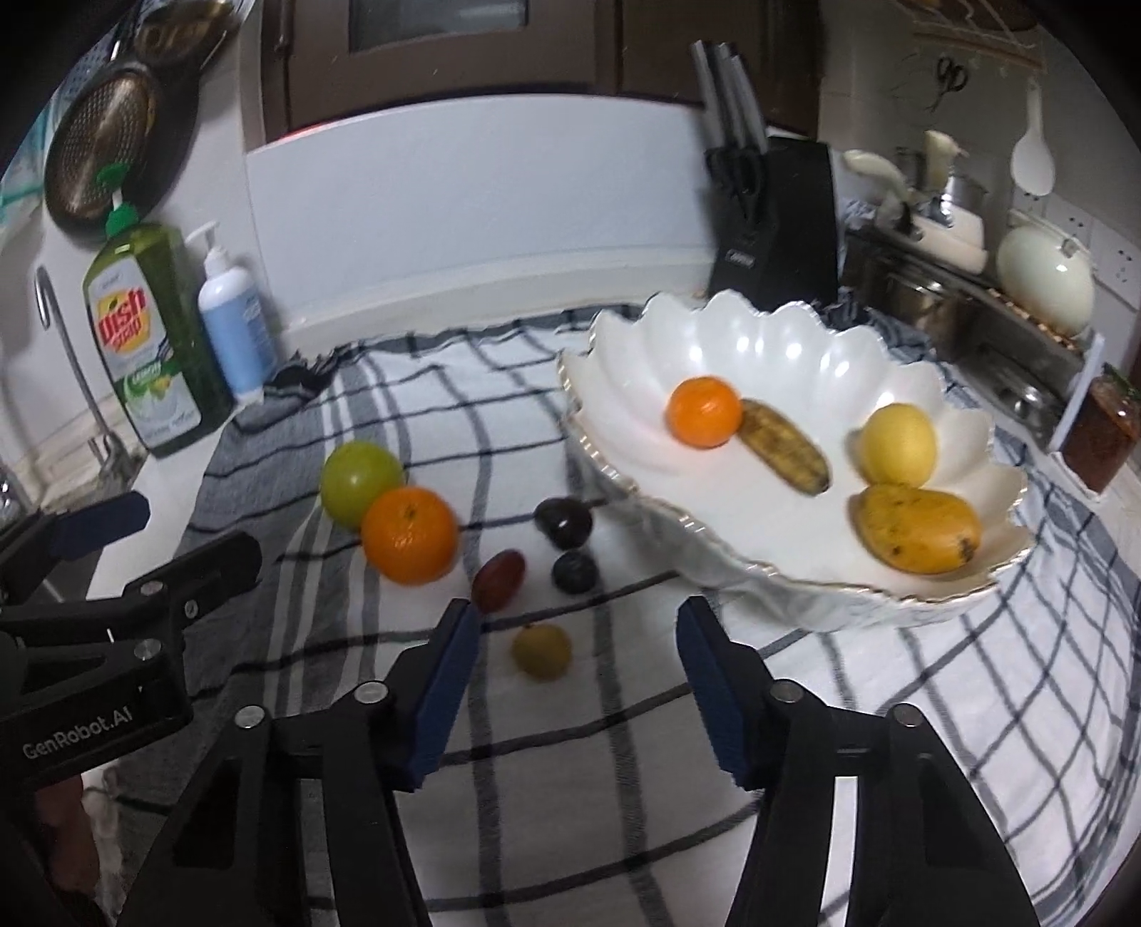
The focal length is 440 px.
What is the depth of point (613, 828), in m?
0.123
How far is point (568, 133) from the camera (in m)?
0.344
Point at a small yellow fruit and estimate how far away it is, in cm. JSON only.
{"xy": [543, 650], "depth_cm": 16.2}
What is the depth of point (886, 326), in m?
0.416
